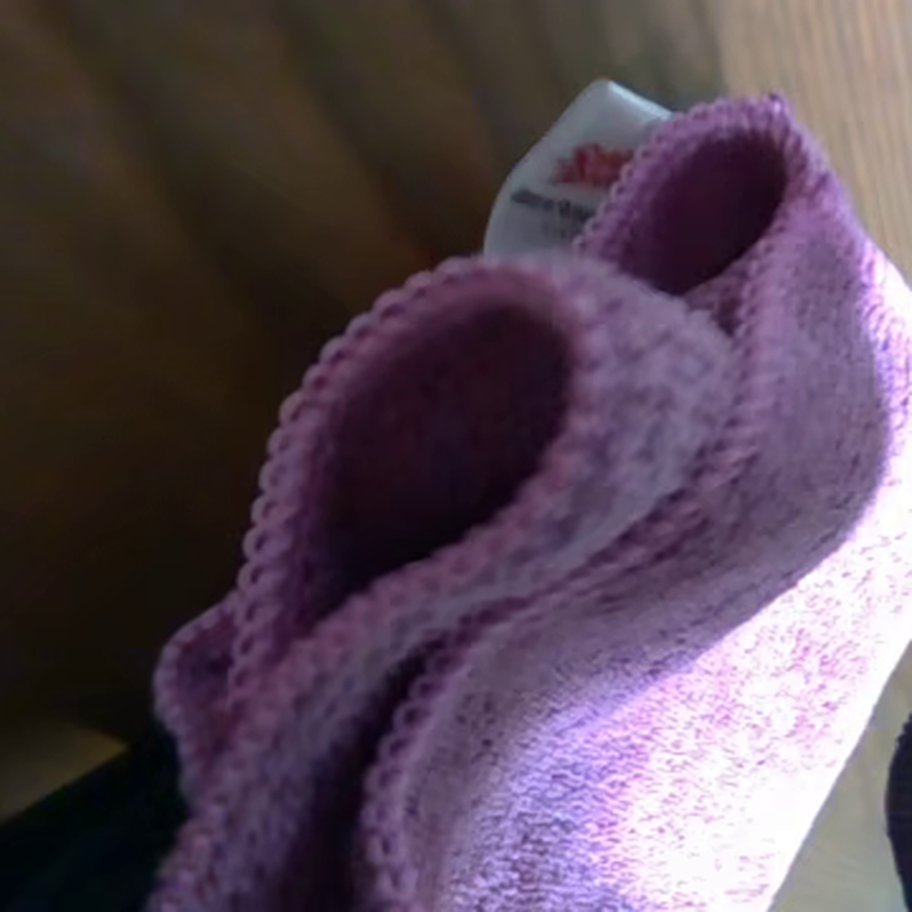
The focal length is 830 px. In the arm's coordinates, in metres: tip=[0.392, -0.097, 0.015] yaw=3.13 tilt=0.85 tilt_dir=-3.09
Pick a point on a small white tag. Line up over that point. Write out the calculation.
Small white tag: at (561, 181)
Spot straight below the gripper: (545, 745)
Error right in the image ≈ 0.027 m
Error up in the image ≈ 0.060 m
Image right, in the arm's axes = (cos(yaw), sin(yaw)) = (cos(3.13), sin(3.13)) = (-1.000, 0.012)
Image up, in the arm's axes = (-sin(yaw), cos(yaw)) = (-0.012, -1.000)
Move = error right · image right + error up · image up = 0.027 · (-1.000, 0.012) + 0.060 · (-0.012, -1.000) = (-0.028, -0.060) m
Target = tip + move = (0.392, -0.097) + (-0.028, -0.060) = (0.364, -0.157) m
Distance to move = √((-0.028)² + (-0.060)²) = 0.066 m
Lined up before the move (within 0.02 m)? 0.066 ≥ 0.02, so no
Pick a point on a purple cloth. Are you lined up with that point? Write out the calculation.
Purple cloth: at (520, 687)
Spot straight below the gripper: (545, 745)
Error right in the image ≈ -0.008 m
Error up in the image ≈ 0.015 m
Image right, in the arm's axes = (cos(yaw), sin(yaw)) = (cos(3.13), sin(3.13)) = (-1.000, 0.012)
Image up, in the arm's axes = (-sin(yaw), cos(yaw)) = (-0.012, -1.000)
Move = error right · image right + error up · image up = -0.008 · (-1.000, 0.012) + 0.015 · (-0.012, -1.000) = (0.008, -0.015) m
Target = tip + move = (0.392, -0.097) + (0.008, -0.015) = (0.400, -0.112) m
Distance to move = √(0.008² + (-0.015)²) = 0.017 m
Lined up (within 0.02 m)? 0.017 < 0.02, so yes
